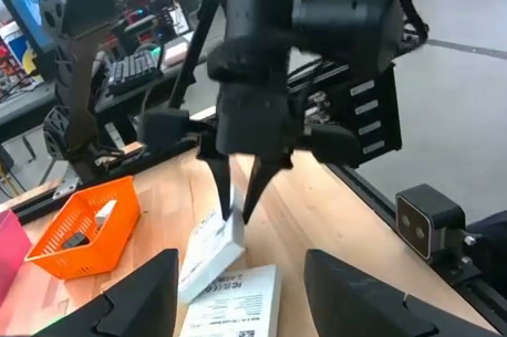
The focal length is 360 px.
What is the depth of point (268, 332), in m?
0.277
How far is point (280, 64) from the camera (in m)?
0.276
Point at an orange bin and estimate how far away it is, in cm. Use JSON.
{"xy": [88, 260], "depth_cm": 44.0}
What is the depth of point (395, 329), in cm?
6.2
